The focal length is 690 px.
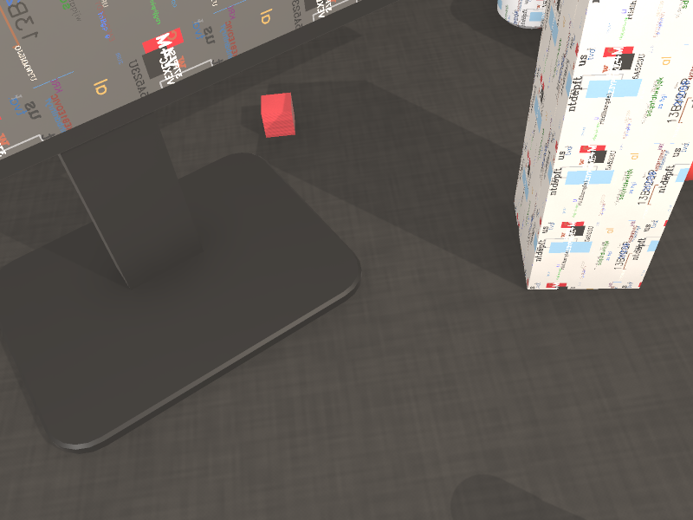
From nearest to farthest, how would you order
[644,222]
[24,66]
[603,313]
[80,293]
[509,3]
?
1. [24,66]
2. [644,222]
3. [603,313]
4. [80,293]
5. [509,3]

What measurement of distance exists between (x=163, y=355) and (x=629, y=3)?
1.043ft

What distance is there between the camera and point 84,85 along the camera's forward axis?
0.344 metres

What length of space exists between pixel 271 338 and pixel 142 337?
0.271 feet

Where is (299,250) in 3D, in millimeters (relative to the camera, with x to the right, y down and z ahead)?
(-32, -6, 476)

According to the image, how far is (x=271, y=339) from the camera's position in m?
0.433

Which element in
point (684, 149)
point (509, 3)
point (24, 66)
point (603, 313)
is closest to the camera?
point (24, 66)

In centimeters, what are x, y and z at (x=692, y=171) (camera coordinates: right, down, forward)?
(23.5, -6.0, 47.2)

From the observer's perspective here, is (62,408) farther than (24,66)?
Yes

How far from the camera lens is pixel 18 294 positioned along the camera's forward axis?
0.469 meters

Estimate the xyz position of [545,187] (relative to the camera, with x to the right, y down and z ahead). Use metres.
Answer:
(0.112, -0.041, 0.392)

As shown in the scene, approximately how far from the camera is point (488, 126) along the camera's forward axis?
1.830ft

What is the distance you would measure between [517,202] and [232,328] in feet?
0.705

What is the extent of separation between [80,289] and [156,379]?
0.318ft

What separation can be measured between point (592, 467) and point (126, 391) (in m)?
0.270

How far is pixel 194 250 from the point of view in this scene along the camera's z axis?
0.476 m

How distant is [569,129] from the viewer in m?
0.349

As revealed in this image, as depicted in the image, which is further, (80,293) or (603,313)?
(80,293)

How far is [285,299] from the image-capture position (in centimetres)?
45.0

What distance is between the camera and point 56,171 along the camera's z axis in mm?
562

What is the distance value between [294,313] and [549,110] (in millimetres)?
196

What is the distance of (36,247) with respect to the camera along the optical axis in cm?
50.9

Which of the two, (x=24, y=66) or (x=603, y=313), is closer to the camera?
(x=24, y=66)
